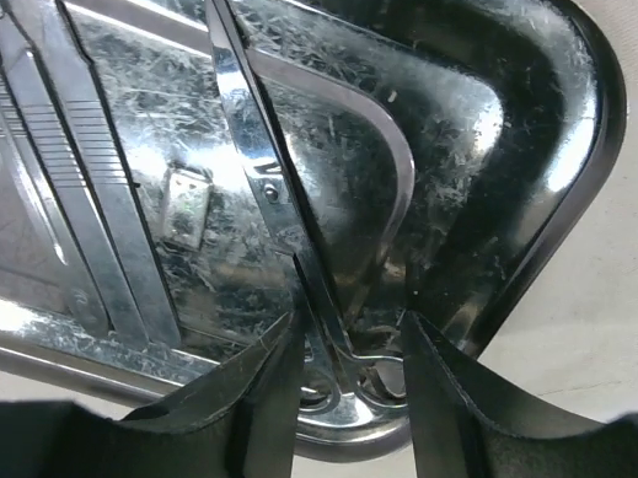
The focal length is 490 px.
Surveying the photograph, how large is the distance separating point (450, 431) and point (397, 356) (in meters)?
0.082

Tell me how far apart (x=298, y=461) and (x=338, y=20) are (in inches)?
6.36

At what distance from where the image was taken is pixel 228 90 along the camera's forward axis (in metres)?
0.115

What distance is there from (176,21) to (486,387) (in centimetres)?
9.8

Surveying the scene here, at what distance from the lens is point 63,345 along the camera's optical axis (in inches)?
6.69

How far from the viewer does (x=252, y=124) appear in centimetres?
11.8

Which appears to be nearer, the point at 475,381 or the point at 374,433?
the point at 475,381

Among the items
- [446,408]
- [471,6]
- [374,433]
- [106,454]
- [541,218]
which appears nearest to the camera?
[106,454]

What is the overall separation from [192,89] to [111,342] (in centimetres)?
9.4

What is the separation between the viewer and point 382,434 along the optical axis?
17.2 cm

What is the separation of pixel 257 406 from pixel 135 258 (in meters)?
0.081

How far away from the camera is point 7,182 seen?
137 millimetres

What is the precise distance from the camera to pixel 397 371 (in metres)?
0.156

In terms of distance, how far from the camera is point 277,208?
0.129 m

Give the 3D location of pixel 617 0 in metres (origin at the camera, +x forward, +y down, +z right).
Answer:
(0.093, -0.047, 0.059)

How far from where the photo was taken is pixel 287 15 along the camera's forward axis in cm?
10.4

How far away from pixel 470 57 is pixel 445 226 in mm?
42

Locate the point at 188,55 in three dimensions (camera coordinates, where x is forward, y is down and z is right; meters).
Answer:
(0.112, -0.041, -0.029)

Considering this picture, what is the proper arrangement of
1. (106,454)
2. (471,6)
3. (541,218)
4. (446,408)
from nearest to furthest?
(106,454)
(446,408)
(471,6)
(541,218)

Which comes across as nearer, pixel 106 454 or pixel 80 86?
pixel 106 454

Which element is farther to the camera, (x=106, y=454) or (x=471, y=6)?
(x=471, y=6)

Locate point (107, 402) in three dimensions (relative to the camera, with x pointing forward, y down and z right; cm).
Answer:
(18.6, 6.2, -8.0)

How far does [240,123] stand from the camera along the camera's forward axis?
11.8cm
